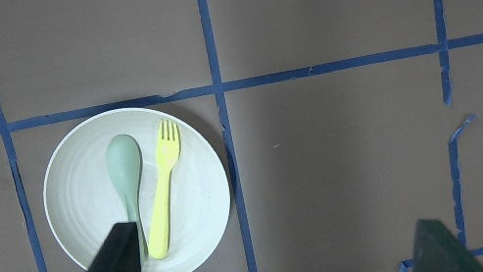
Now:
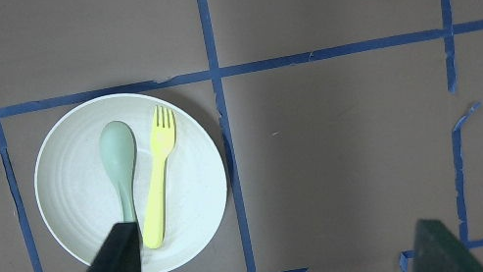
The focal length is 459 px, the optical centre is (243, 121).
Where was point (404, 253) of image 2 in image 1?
[403, 262]
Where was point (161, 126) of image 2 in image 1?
[166, 139]
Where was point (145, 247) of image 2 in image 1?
[150, 258]
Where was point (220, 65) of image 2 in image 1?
[223, 80]
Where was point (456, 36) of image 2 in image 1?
[450, 51]
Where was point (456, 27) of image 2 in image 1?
[450, 43]
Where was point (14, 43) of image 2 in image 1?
[24, 60]
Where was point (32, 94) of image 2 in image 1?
[42, 109]
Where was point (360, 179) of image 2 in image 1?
[359, 189]
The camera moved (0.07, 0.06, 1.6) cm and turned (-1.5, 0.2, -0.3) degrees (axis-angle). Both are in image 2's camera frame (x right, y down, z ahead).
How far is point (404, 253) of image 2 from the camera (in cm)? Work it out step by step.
Match in image 1: (403, 262)
Lens distortion: small
Without the rotation = (403, 262) rotated by (1.5, -0.2, 0.3) degrees = (399, 250)
Shift in x = 399 - 404 = -5 px, too small to triangulate
Depth ≈ 51.5 cm
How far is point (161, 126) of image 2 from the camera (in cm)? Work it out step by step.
Match in image 1: (166, 139)
Lens distortion: small
Without the rotation = (166, 139) rotated by (1.5, -0.2, 0.3) degrees = (164, 127)
Shift in x = 164 - 161 = 3 px, too small to triangulate
Depth ≈ 47.7 cm
